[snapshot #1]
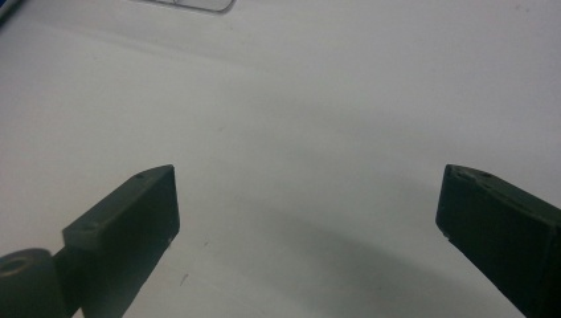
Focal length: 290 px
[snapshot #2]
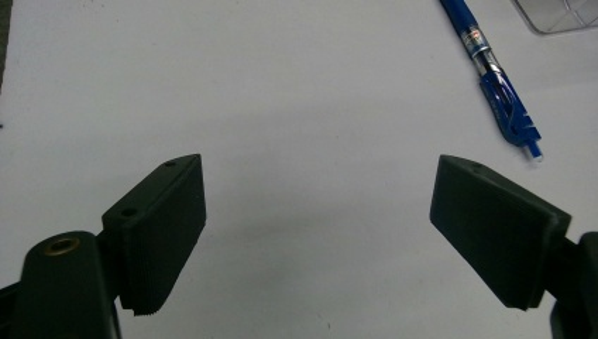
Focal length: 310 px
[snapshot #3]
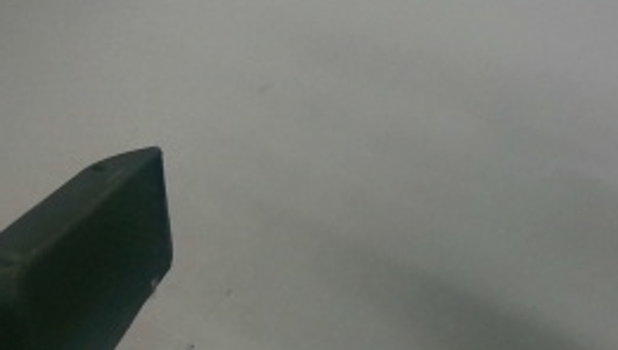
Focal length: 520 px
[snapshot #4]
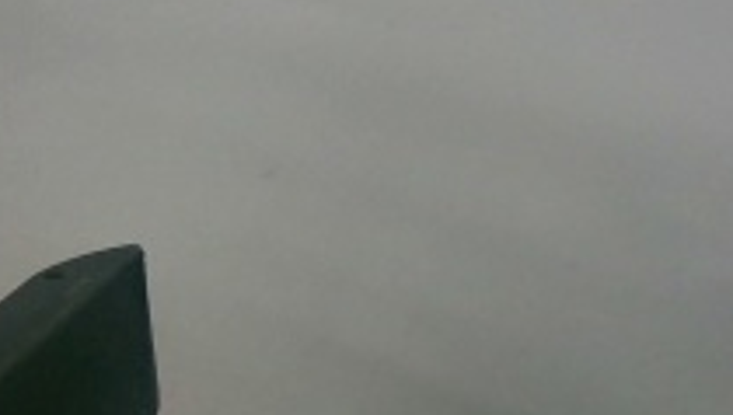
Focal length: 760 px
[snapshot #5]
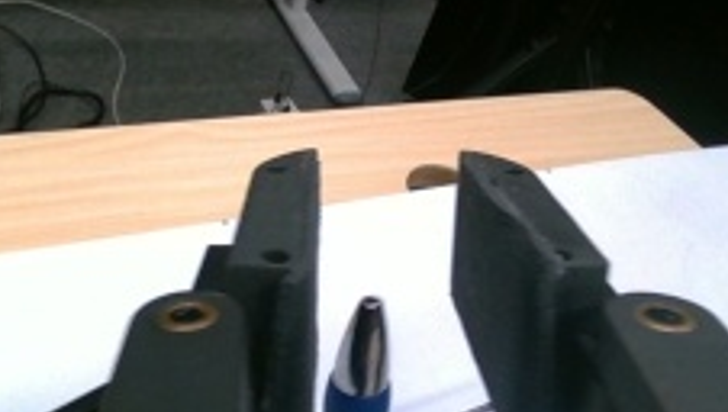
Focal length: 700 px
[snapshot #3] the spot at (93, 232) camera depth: 0.072 metres
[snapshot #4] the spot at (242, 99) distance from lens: 0.184 metres
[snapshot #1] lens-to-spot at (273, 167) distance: 0.154 metres
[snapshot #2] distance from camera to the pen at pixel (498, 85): 0.186 metres
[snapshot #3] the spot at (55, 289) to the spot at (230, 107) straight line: 0.112 metres
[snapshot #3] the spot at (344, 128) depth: 0.160 metres
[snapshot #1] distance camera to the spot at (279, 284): 0.132 metres
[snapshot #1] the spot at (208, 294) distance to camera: 0.134 metres
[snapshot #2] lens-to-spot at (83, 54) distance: 0.171 metres
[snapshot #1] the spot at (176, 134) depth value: 0.172 metres
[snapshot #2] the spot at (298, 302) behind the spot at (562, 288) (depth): 0.071 metres
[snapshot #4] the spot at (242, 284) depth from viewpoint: 0.163 metres
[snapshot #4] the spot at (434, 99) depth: 0.173 metres
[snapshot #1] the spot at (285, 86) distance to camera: 0.173 metres
